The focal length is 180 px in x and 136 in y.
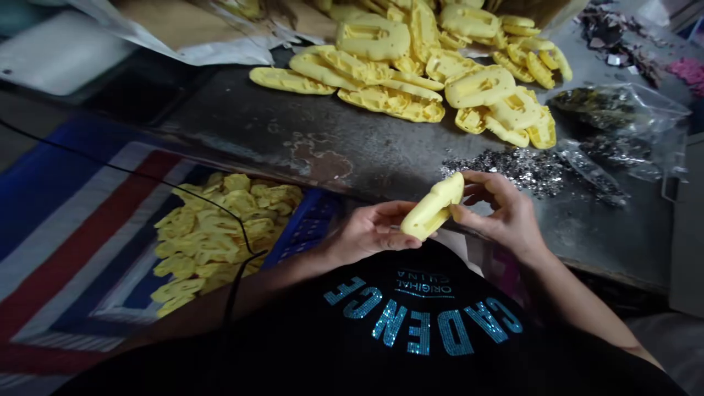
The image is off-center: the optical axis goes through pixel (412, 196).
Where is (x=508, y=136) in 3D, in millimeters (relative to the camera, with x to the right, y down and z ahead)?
(181, -150, 336)

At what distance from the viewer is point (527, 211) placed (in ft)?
0.597

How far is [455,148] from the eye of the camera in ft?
1.099

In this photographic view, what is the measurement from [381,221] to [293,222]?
0.409 meters

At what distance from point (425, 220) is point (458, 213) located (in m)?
0.044

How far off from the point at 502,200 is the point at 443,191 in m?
0.065

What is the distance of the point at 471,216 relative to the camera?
0.627 feet

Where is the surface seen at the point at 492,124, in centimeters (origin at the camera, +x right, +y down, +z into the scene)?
(14.6, -17.5, 32.6)

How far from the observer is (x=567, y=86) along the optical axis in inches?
18.02

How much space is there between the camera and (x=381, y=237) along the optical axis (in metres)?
0.174

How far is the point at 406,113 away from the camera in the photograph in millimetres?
325

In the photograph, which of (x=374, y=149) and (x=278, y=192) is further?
(x=278, y=192)

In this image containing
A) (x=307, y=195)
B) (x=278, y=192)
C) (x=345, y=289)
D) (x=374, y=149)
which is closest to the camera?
(x=345, y=289)

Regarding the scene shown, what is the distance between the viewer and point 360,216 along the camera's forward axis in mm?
194

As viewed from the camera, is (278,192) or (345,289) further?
(278,192)

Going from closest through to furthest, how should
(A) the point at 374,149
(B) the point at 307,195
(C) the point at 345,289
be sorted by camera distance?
(C) the point at 345,289, (A) the point at 374,149, (B) the point at 307,195

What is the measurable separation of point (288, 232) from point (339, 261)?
41.3 cm

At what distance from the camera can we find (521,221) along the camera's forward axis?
18.3 cm

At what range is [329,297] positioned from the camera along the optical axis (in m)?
0.163

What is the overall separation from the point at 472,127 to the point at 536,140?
0.153 meters

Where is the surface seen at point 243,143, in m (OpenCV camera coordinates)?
(-0.248, -0.103, 0.261)

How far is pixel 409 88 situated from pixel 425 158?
146mm
